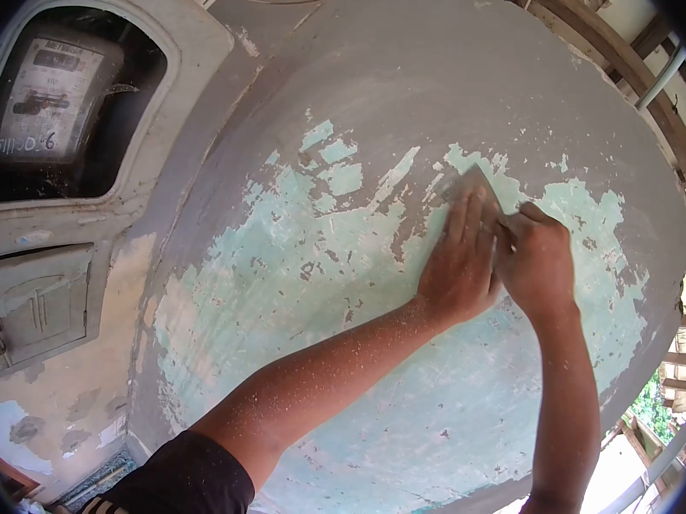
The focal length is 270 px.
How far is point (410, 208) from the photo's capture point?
35.8 cm

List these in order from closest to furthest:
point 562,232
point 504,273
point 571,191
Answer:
point 562,232
point 504,273
point 571,191

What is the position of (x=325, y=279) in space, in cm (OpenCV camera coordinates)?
(-2.7, 3.5, 40.1)

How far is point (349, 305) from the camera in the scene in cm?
39.4

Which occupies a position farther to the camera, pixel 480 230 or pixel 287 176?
pixel 287 176

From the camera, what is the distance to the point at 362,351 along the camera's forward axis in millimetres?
269

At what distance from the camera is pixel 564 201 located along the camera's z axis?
0.941 ft

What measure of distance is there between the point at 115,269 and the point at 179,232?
0.547 feet

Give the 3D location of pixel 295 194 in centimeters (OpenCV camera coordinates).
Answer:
(-7.5, -9.9, 40.2)

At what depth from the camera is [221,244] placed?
45.5 cm

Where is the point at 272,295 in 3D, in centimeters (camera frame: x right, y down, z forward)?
(-11.8, 6.5, 43.2)

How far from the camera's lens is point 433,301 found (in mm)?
311

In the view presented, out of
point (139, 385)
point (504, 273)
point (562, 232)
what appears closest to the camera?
point (562, 232)

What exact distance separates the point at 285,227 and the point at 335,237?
85 mm

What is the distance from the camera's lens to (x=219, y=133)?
0.424 metres

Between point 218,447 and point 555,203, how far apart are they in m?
0.502

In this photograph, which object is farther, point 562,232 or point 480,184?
point 480,184

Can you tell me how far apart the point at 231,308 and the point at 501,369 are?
0.484 m

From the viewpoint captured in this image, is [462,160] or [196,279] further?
[196,279]

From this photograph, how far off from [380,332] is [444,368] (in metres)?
0.162

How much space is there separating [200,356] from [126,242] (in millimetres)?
301

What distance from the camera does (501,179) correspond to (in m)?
0.314

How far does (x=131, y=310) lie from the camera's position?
508 millimetres
